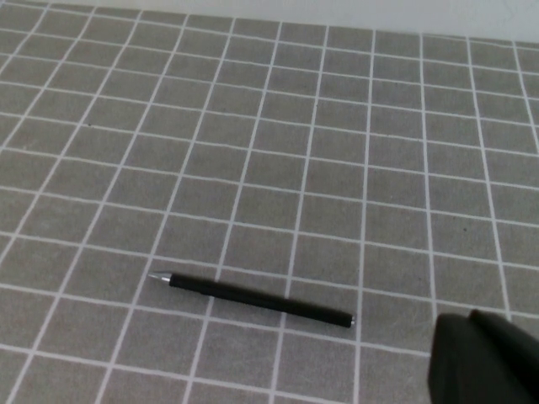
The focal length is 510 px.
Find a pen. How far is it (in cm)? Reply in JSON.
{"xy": [229, 292], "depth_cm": 38.6}
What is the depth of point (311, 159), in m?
0.493
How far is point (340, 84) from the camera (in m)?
0.570
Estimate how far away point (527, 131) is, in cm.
54.7
